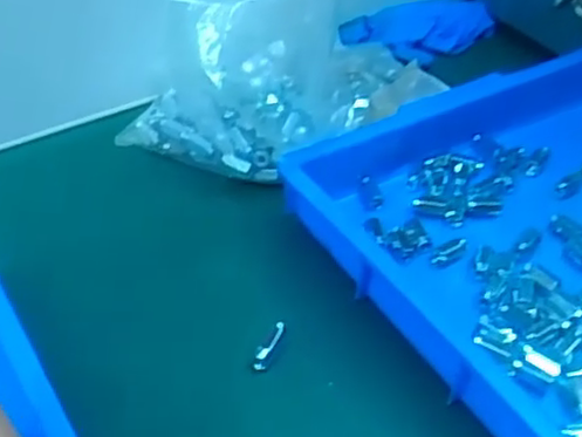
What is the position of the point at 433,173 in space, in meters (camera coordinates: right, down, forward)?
(0.095, -0.030, 0.544)

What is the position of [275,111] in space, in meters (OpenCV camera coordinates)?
(-0.010, -0.071, 0.538)

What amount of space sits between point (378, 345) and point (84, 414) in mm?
165

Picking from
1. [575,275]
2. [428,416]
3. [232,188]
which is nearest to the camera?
[428,416]

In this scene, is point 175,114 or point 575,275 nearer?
point 575,275

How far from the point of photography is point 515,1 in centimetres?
66.7

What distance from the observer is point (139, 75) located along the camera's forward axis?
0.55 metres

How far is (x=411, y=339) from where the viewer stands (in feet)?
1.46

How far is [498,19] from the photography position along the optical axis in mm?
689

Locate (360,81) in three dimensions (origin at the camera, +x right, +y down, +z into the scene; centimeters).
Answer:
(4.9, -9.8, 57.9)

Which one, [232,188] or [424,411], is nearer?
[424,411]

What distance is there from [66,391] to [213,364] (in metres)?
0.08

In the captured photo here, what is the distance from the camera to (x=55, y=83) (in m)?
0.54

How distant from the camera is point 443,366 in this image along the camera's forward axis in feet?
1.39

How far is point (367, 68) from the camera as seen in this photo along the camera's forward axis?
0.60m

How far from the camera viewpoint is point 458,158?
0.56 m

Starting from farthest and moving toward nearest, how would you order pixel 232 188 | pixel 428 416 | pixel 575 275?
pixel 232 188 → pixel 575 275 → pixel 428 416

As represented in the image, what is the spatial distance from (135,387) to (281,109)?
0.705 ft

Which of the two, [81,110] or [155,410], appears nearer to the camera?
[155,410]

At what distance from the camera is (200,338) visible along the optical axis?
46.3 centimetres

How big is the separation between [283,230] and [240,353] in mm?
93

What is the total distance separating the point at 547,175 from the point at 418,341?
17.9 cm

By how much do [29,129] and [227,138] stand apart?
14.1 cm
